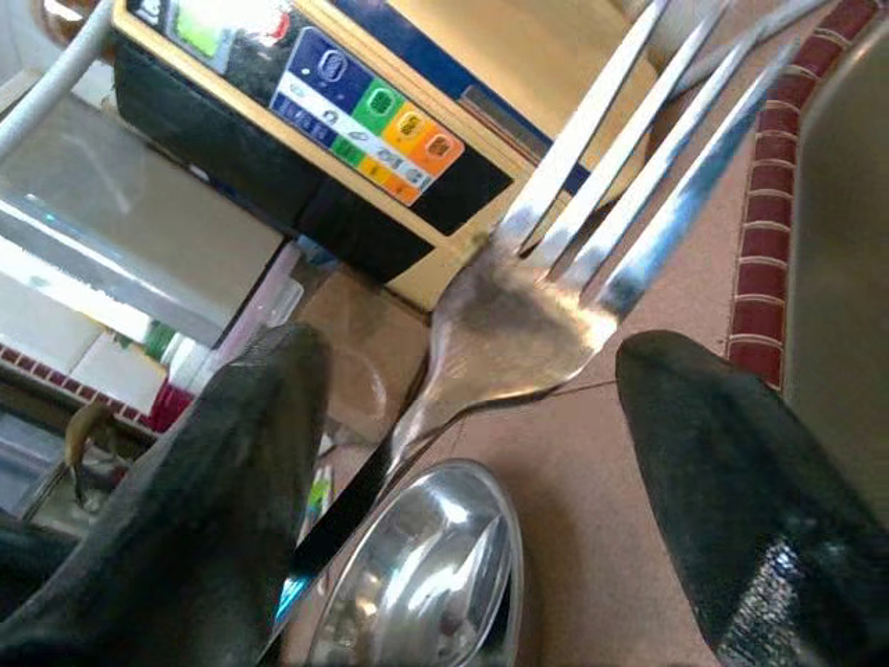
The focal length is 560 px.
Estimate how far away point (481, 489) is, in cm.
25.1
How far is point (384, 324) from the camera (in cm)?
43.2
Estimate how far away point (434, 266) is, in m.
0.399
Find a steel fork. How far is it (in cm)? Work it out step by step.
Position in the image: (517, 332)
Edge pixels: (472, 260), (597, 349)
Size in the image = √((597 - 472)² + (349 - 260)²) = 153 px
True size ≈ 3.1 cm
Distance = focal length · true size / size in the image = 560 · 3.1 / 153 = 11.3 cm
